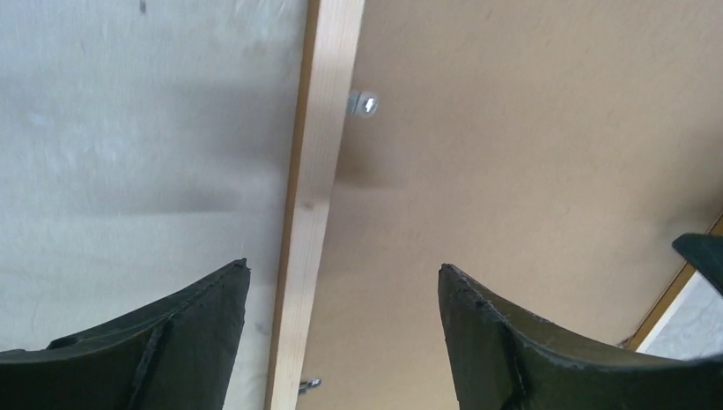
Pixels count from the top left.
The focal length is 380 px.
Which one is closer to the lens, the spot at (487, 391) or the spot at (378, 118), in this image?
spot at (487, 391)

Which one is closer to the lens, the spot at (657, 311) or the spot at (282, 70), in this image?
spot at (282, 70)

